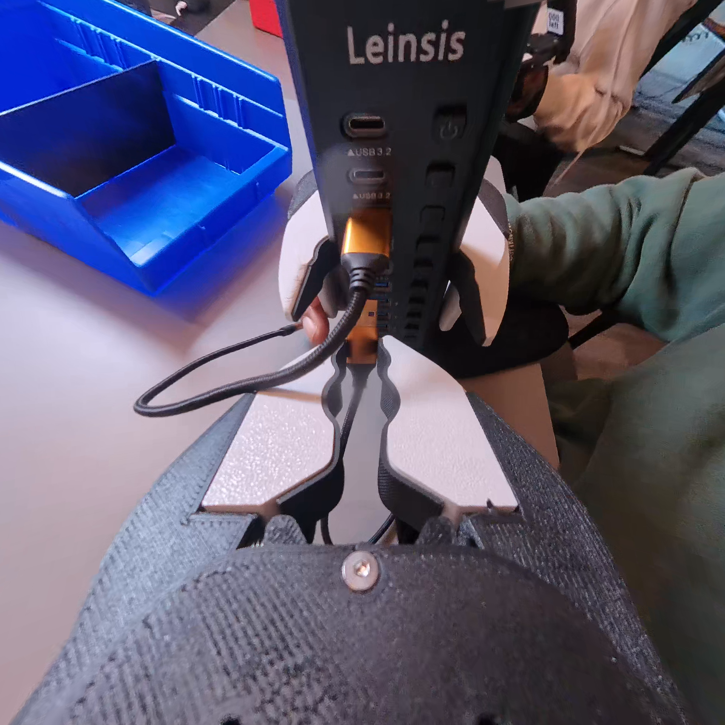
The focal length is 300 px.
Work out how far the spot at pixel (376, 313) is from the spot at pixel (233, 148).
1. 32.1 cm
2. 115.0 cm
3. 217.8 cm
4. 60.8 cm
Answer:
1
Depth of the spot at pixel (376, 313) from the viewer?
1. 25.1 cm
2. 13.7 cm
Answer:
2
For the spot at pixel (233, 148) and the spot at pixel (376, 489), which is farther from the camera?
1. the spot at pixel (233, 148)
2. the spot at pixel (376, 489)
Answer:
1
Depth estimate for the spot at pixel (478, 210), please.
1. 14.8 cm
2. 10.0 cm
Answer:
1
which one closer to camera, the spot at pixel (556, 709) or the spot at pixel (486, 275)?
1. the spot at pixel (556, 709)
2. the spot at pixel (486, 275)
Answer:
1
